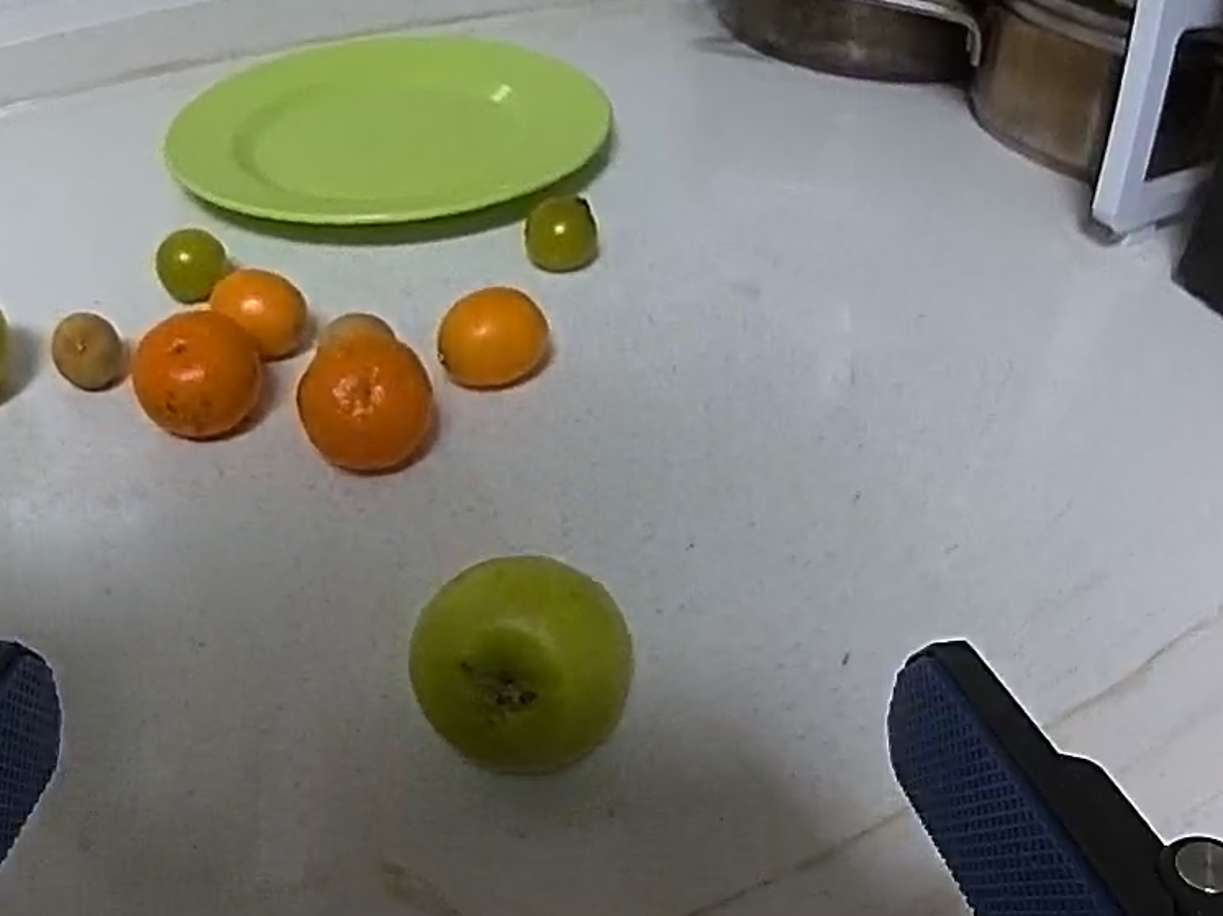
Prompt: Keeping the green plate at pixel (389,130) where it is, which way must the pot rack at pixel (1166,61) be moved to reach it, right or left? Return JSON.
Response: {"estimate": "left"}

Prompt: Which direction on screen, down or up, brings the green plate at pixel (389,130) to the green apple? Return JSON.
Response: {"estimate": "down"}

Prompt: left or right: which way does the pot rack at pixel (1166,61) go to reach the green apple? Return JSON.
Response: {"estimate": "left"}

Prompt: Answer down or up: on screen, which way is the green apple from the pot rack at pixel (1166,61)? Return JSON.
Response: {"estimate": "down"}

